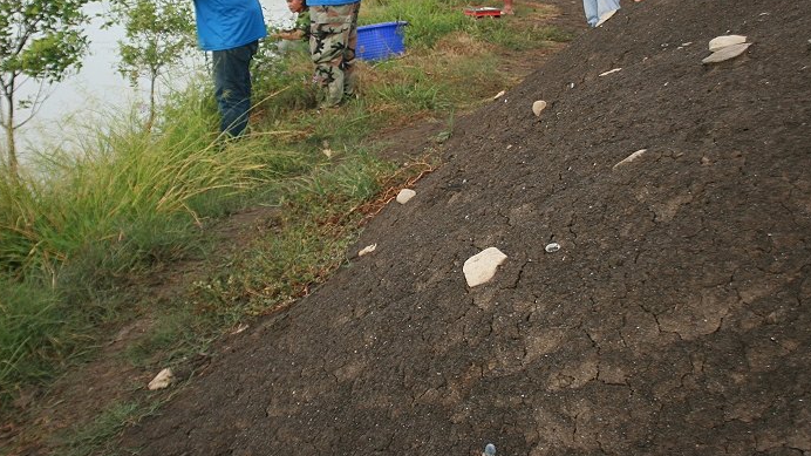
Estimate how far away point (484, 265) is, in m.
2.471
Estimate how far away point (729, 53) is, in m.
3.064
